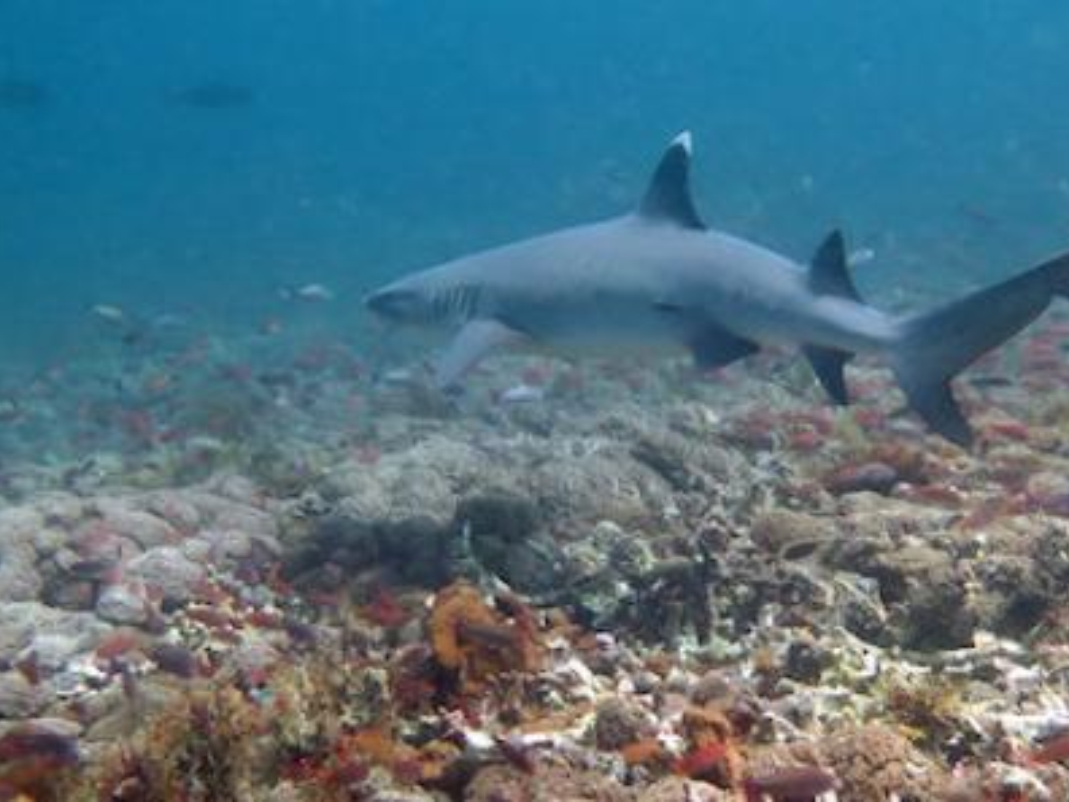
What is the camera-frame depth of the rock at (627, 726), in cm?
384.0
